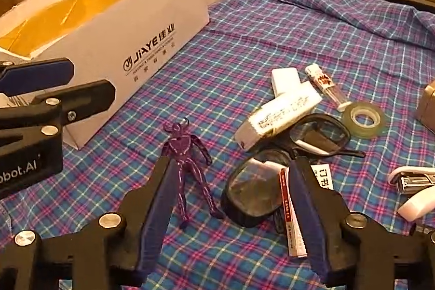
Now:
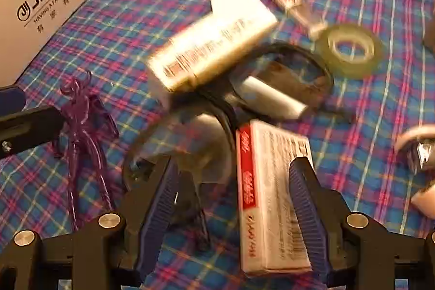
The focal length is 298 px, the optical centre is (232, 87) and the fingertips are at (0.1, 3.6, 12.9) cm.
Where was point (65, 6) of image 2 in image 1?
[154, 64]
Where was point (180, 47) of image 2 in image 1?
[266, 110]
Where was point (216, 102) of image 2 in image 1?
[283, 145]
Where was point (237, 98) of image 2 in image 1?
[294, 144]
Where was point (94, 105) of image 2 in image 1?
[192, 142]
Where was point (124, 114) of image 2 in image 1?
[213, 150]
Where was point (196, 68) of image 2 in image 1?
[276, 124]
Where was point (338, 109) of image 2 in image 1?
[354, 156]
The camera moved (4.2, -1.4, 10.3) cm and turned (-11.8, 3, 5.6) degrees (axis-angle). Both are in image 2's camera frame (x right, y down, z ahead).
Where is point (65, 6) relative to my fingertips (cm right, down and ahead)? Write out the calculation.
In image 1: (154, 64)
Lens distortion: too large to triangulate
Depth by eye ≈ 25.6 cm
Right of the camera ≈ -16.6 cm
Down from the camera ≈ -8.1 cm
Offset = (right, down, depth) - fingertips = (-16.6, -8.1, 25.6) - (0.1, 3.6, 12.9) = (-16.7, -11.7, 12.7) cm
Between the fingers? no
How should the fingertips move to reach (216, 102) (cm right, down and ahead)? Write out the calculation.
In image 1: (283, 145)
Lens distortion: small
With the camera's turn undone = (283, 145) rotated by (11.8, -3, -5.6) degrees = (269, 78)
Disparity in x = 269 - 216 = 53 px
Pixels from centre = 269 - 232 = 37 px
Depth = (focal length × move right - pixels from centre × move ahead) / disparity = (298 × 4.2 - 37 × 10.3) / 53 = (1251.6 - 381.1) / 53 = 870.5 / 53 = 16.4 cm
Right of the camera = (x - centre x) × depth / focal length = (216 - 232) × 16.4 / 298 = -0.9 cm
Down from the camera = (y - centre y) × depth / focal length = (102 - 87) × 16.4 / 298 = 0.8 cm
Offset = (right, down, depth) - fingertips = (-0.9, 0.8, 16.4) - (0.1, 3.6, 12.9) = (-1.0, -2.8, 3.5) cm
Between the fingers? no
